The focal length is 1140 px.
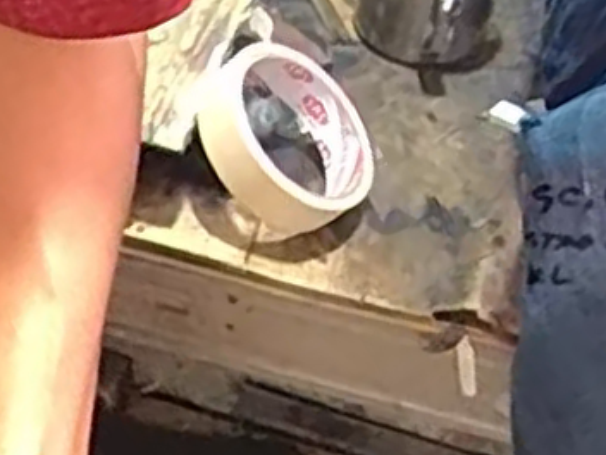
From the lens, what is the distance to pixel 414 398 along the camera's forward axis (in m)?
0.577

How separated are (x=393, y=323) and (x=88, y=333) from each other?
0.216m

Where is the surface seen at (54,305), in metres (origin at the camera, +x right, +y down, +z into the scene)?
(-0.076, 0.024, 0.343)

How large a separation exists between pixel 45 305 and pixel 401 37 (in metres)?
0.378

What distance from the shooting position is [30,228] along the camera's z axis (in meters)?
0.340

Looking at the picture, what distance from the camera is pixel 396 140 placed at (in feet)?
2.049

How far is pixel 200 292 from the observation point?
1.868 ft

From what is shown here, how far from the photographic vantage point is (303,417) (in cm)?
141.8

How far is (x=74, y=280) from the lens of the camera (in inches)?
13.85

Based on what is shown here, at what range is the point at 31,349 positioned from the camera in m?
0.337

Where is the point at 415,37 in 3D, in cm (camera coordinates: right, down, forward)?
(6.4, -10.9, 66.4)

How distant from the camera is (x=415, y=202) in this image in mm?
595

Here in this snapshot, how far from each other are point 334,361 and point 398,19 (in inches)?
8.43

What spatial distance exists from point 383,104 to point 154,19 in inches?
12.74

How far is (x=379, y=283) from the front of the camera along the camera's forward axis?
21.25 inches

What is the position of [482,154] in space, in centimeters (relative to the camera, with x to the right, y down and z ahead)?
(9.4, -3.9, 61.8)

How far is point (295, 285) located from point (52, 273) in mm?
207

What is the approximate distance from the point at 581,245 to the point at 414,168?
0.194m
